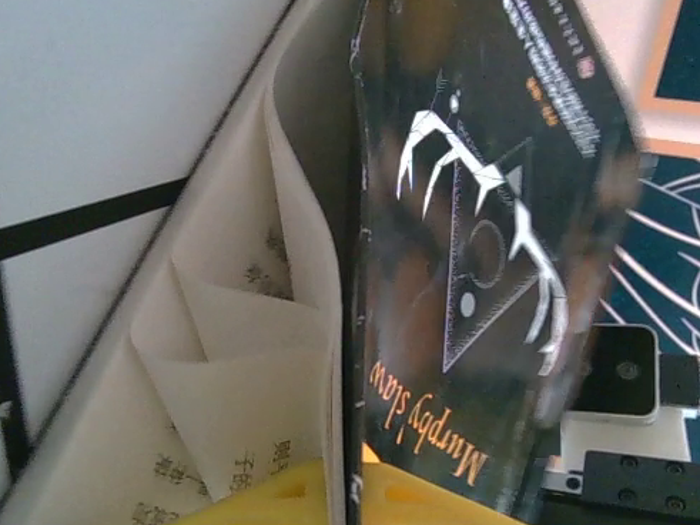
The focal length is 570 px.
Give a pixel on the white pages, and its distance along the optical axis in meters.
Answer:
[224,398], 0.092 meters

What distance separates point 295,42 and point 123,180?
0.147ft

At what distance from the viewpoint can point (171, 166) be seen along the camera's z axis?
0.093 m

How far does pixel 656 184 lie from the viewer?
18.33 inches

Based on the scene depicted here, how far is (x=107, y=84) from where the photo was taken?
0.252 feet

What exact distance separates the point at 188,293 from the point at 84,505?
3.6cm

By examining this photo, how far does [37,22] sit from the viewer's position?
0.214 feet

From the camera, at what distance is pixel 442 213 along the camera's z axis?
133 mm

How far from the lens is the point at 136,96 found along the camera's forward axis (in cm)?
8.2

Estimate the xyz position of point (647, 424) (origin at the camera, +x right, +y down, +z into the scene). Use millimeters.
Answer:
(128, 69, 241)

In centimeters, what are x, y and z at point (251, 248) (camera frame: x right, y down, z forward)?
(-1.8, -0.2, 10.5)

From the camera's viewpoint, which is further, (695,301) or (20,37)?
(695,301)

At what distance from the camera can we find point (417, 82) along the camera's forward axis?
122 millimetres

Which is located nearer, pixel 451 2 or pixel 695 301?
pixel 451 2

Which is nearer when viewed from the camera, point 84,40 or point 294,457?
point 84,40

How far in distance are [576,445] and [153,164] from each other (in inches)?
8.80

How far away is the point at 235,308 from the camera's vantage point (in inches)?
3.63

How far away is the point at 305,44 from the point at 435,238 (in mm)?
51
